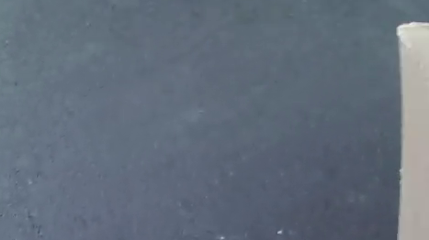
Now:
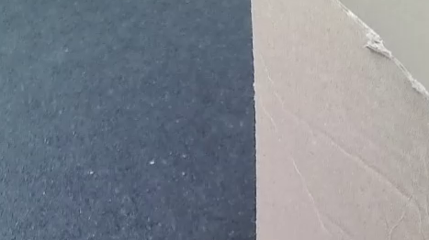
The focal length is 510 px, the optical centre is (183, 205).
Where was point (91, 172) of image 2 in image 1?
[222, 237]
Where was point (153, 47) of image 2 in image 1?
[285, 115]
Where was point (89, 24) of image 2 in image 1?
[222, 85]
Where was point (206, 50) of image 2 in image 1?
[333, 122]
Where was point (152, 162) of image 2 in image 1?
[279, 232]
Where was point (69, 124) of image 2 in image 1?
[202, 187]
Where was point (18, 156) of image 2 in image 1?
[150, 215]
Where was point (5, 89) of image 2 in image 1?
[136, 144]
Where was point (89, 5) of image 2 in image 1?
[222, 64]
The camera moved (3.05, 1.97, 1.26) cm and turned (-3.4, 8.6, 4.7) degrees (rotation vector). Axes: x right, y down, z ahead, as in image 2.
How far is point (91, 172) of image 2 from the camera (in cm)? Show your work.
Match in image 1: (222, 237)
Lens distortion: small
Without the rotation = (222, 237) rotated by (3.4, -8.6, -4.7) degrees = (147, 207)
Shift in x = 147 - 91 = 56 px
Pixels from centre = 147 - 183 = -36 px
Depth = (focal length * move right - pixels from centre * move ahead) / shift = (510 * 3.05 - (-36) * 1.26) / 56 = (1555.5 - (-45.36)) / 56 = 1600.86 / 56 = 28.6 cm
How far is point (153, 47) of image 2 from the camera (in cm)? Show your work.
Match in image 1: (285, 115)
Lens distortion: too large to triangulate
Depth by eye ≈ 30.6 cm
